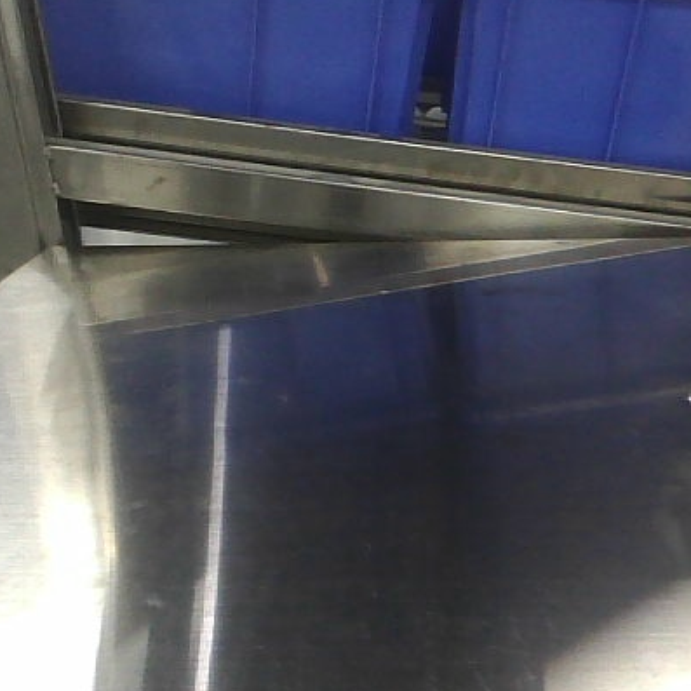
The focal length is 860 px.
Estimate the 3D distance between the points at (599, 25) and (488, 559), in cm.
52.3
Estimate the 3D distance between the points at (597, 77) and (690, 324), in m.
0.232
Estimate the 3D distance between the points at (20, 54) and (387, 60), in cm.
27.8
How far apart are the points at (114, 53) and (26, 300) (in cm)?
21.7
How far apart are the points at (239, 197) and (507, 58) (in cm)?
24.3
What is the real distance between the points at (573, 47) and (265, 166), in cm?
26.5
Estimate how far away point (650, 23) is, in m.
0.680
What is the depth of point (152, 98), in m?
0.722
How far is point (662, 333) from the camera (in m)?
0.773
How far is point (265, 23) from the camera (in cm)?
70.1
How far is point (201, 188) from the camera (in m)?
0.648
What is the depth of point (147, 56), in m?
0.710
